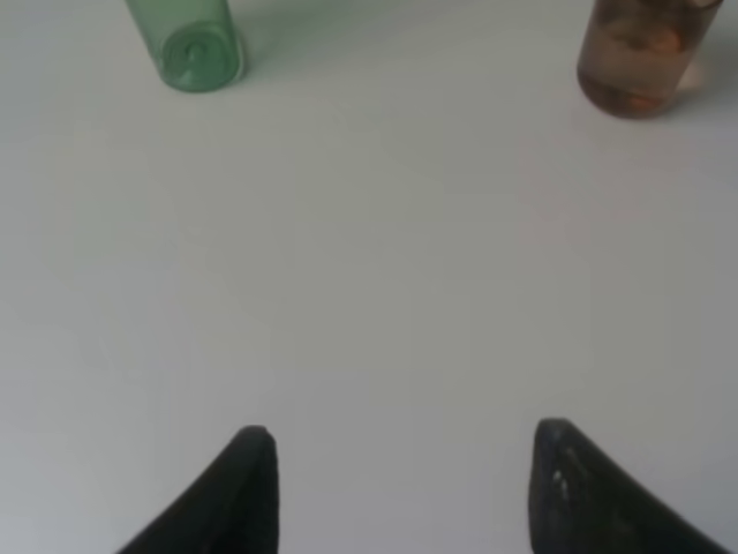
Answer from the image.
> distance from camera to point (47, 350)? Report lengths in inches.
The camera is 14.3 in from point (47, 350).
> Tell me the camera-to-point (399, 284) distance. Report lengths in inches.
Estimated at 15.1 in.
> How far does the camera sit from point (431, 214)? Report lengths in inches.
16.0 in from the camera.
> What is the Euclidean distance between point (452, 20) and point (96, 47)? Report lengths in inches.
That's roughly 9.5 in.
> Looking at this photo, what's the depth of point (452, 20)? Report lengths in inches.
Roughly 19.1 in.
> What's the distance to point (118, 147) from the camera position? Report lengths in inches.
Around 16.9 in.
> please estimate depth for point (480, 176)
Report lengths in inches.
Point (480, 176) sits about 16.6 in away.
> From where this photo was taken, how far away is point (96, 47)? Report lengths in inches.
18.6 in from the camera.
